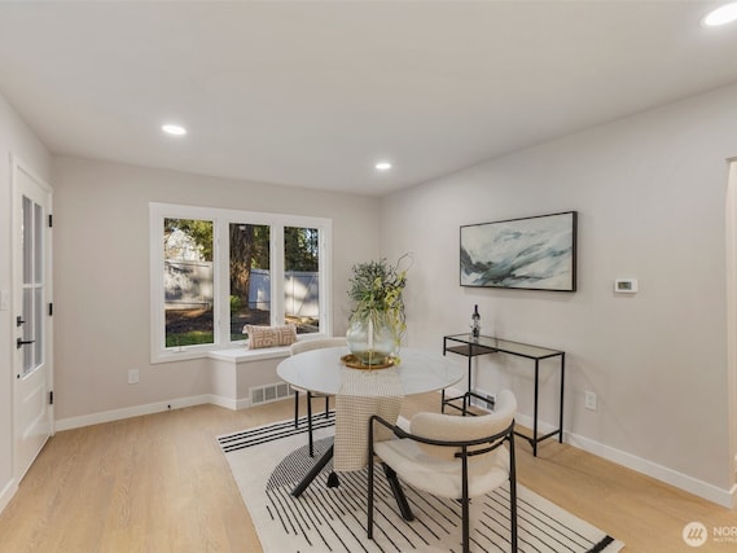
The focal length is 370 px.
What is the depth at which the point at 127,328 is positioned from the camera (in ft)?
12.2

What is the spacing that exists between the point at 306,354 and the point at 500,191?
2.25 m

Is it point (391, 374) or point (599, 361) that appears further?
point (599, 361)

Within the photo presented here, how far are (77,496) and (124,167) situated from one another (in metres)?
2.78

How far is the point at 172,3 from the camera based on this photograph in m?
1.51

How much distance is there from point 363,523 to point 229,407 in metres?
2.31

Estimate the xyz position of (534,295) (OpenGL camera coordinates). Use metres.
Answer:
(1.41, -0.16, -3.08)

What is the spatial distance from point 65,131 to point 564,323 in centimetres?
404

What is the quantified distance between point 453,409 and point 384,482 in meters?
1.44

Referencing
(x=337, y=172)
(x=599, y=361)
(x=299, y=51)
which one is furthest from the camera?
(x=337, y=172)

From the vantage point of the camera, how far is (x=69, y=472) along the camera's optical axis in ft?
8.78

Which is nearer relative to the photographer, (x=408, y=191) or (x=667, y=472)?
(x=667, y=472)

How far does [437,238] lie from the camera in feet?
13.7

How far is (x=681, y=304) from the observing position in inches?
87.3

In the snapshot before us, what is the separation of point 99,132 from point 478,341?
3471 millimetres

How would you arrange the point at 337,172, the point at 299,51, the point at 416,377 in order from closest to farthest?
the point at 299,51, the point at 416,377, the point at 337,172

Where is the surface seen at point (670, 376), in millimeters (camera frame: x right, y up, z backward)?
(1928, -635, -2269)

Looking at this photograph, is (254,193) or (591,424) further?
(254,193)

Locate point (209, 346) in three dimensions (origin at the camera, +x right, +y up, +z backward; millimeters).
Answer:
(-1722, -763, -4157)

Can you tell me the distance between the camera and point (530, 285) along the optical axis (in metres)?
3.07

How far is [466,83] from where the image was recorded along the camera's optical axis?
208cm

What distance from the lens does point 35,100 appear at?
2384 millimetres

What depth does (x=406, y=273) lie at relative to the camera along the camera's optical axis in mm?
4684
